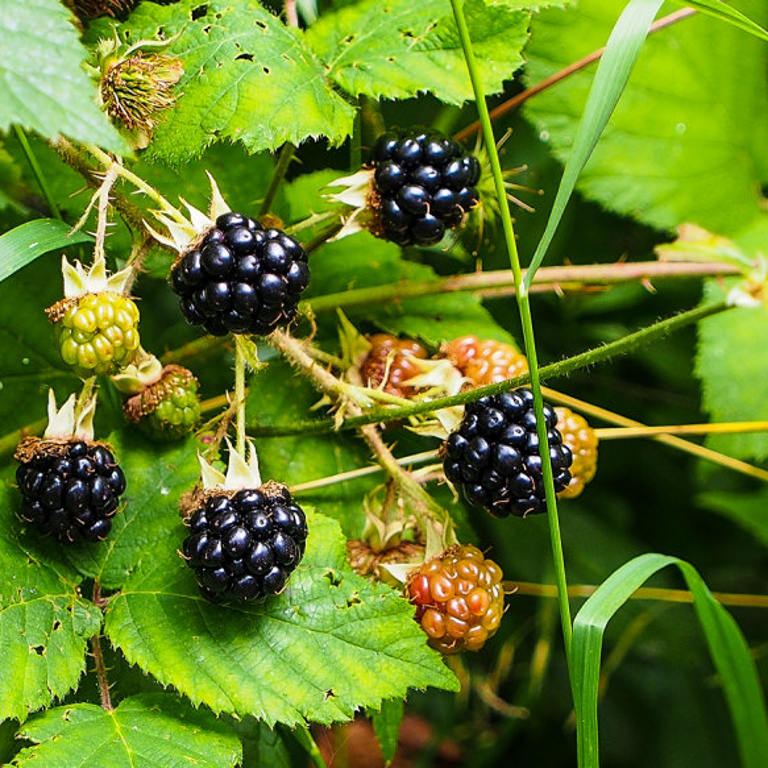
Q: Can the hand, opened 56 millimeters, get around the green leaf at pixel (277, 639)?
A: yes
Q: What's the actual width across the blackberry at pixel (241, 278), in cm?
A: The blackberry at pixel (241, 278) has a width of 2.0 centimeters.
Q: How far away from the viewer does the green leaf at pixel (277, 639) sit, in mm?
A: From where the picture was taken, the green leaf at pixel (277, 639) is about 203 millimeters away.
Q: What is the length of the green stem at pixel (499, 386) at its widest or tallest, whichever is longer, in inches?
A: Tip to tip, the green stem at pixel (499, 386) measures about 2.8 inches.
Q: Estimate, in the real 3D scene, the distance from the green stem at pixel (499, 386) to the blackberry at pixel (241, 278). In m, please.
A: The direct distance between the green stem at pixel (499, 386) and the blackberry at pixel (241, 278) works out to 0.042 meters.
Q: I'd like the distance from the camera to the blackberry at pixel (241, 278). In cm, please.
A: Relative to the camera, the blackberry at pixel (241, 278) sits at a depth of 19.0 centimeters.
